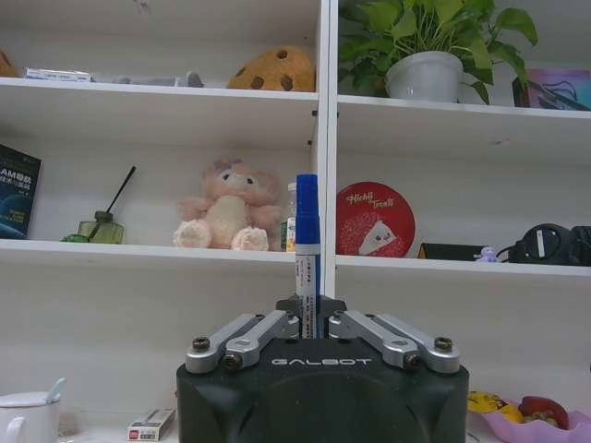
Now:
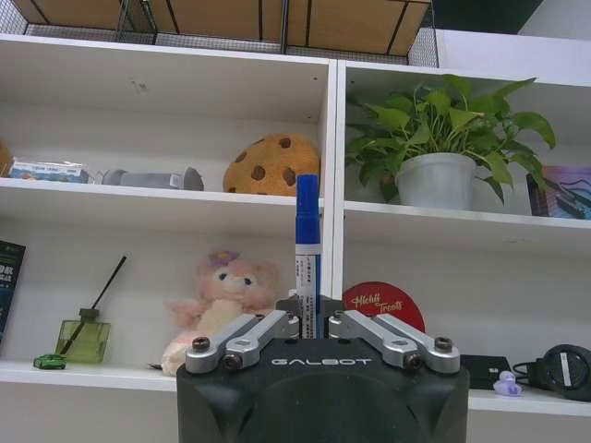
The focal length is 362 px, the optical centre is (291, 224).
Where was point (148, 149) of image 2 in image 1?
[152, 70]
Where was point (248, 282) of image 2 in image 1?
[250, 182]
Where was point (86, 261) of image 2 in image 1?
[98, 173]
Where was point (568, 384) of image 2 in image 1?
[542, 255]
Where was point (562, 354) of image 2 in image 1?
[538, 232]
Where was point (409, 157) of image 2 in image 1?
[398, 59]
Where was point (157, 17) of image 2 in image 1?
out of view
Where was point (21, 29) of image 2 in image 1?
out of view
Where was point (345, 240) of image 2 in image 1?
[341, 148]
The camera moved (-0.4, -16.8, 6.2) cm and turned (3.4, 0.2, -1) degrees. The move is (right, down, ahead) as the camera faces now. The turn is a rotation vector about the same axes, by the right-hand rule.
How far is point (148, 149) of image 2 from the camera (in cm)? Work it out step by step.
Match in image 1: (152, 70)
Lens distortion: small
Corrected for the turn = (152, 70) rotated by (-3.4, -0.2, 1) degrees = (156, 92)
Disparity in y = 92 − 149 = -57 px
Pixels from centre = 92 − 224 = -132 px
Depth = (focal length × move down − pixels from centre × move ahead) ÷ disparity = (362 × (-16.8) − (-132) × 6.2) ÷ (-57) = (-6081.6 − (-818.4)) ÷ (-57) = -5263.2 ÷ (-57) = 92.3 cm
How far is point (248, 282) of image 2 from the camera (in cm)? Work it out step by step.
Match in image 1: (250, 182)
Lens distortion: small
Corrected for the turn = (250, 182) rotated by (-3.4, -0.2, 1) degrees = (249, 203)
Disparity in y = 203 − 282 = -79 px
Pixels from centre = 203 − 224 = -21 px
Depth = (focal length × move down − pixels from centre × move ahead) ÷ disparity = (362 × (-16.8) − (-21) × 6.2) ÷ (-79) = (-6081.6 − (-130.2)) ÷ (-79) = -5951.4 ÷ (-79) = 75.3 cm
